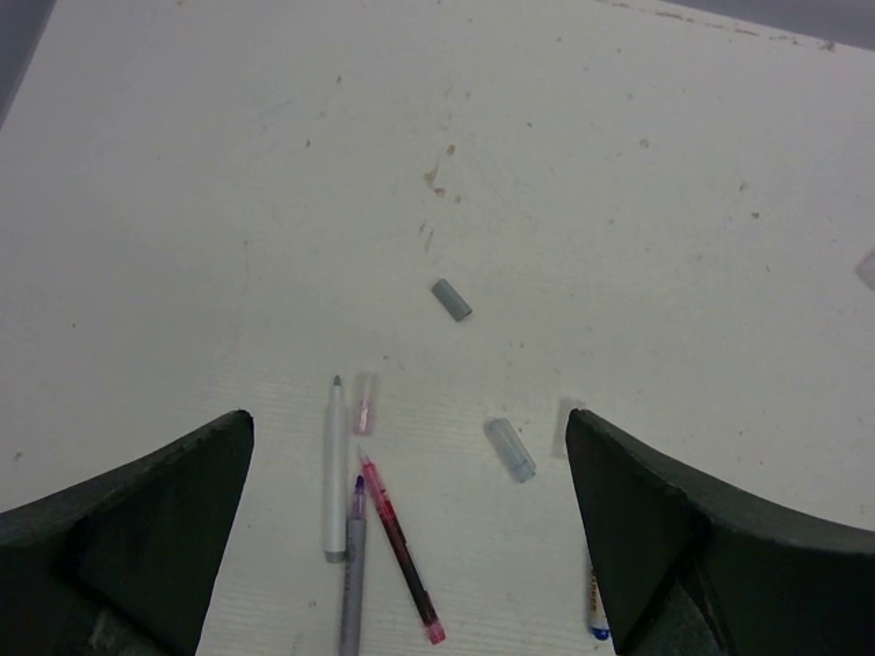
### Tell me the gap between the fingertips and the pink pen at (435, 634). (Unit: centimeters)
Around 21.8 centimeters, I'd say.

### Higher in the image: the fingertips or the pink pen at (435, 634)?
In the image, the fingertips appear higher than the pink pen at (435, 634).

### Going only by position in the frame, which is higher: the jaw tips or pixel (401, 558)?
The jaw tips are higher in the frame.

